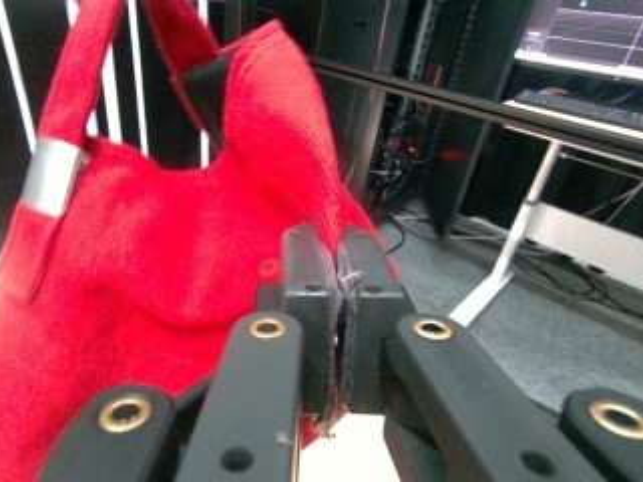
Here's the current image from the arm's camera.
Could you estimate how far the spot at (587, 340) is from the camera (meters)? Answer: about 1.634 meters
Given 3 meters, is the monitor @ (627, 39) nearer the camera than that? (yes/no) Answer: yes
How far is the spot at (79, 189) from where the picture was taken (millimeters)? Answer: about 126 millimeters
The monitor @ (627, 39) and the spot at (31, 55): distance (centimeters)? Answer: about 165.4 centimeters
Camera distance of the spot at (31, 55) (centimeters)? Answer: about 110.1 centimeters
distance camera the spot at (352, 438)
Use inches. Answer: about 18.2 inches
